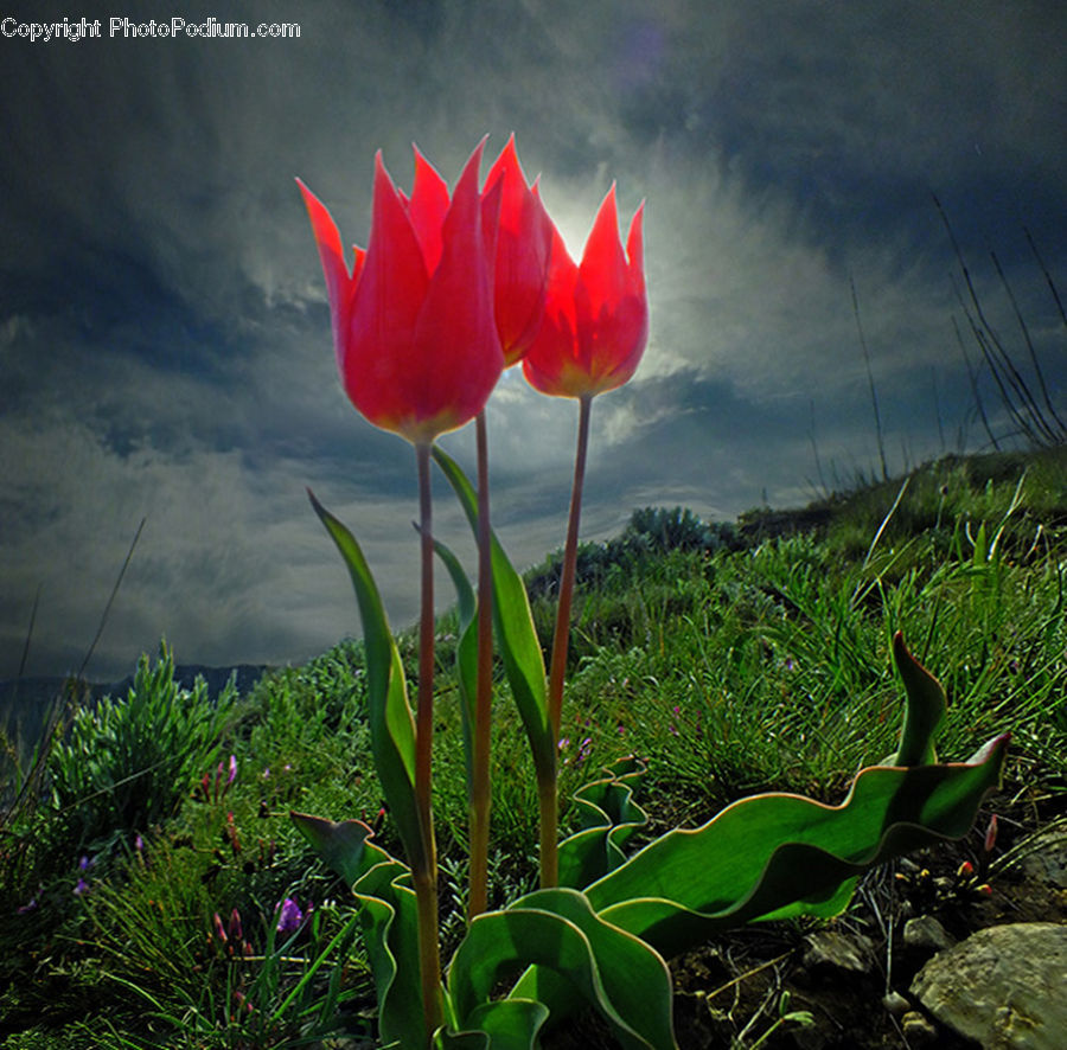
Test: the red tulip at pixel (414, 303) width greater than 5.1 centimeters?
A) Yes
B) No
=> B
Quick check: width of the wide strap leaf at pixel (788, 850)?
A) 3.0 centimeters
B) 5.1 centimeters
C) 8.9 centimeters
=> A
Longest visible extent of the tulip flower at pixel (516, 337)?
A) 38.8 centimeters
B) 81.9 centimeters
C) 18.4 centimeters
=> C
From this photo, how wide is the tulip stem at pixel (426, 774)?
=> 0.3 centimeters.
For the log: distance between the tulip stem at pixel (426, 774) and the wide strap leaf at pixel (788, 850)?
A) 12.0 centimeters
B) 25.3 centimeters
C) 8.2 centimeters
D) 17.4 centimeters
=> C
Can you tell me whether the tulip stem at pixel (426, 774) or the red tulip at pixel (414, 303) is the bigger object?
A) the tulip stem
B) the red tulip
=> A
